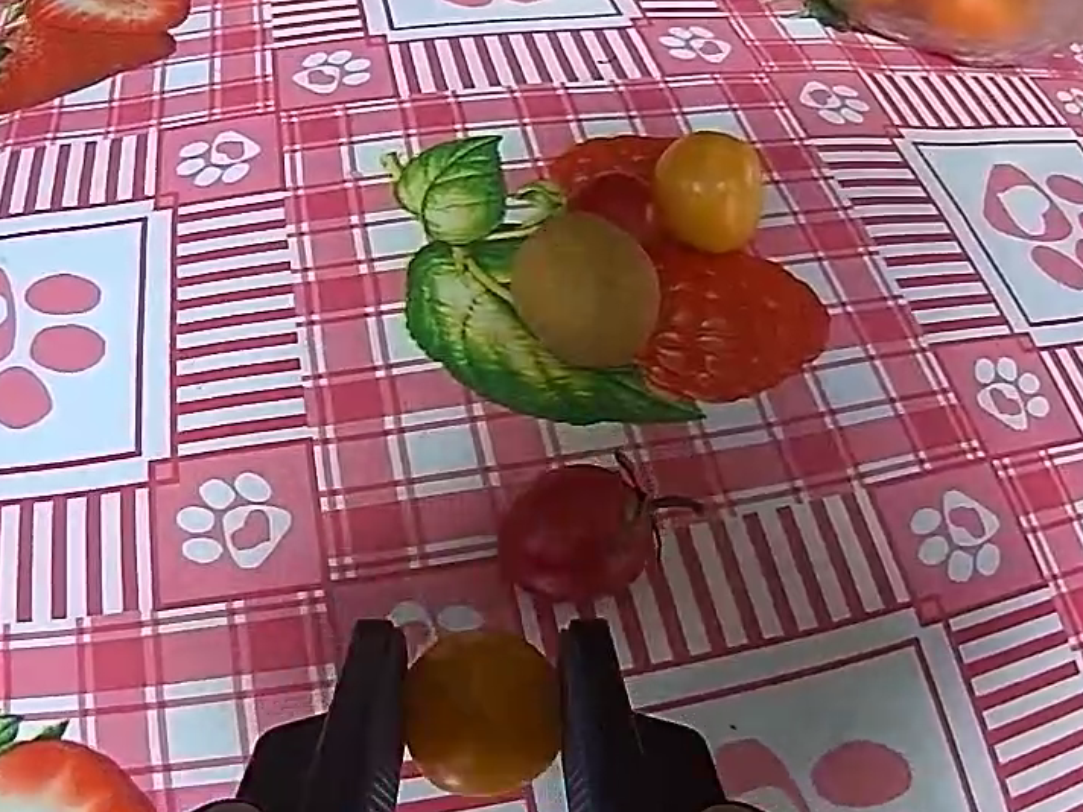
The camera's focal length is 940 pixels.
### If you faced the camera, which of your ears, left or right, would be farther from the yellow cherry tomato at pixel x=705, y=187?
right

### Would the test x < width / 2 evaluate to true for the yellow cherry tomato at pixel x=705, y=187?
no

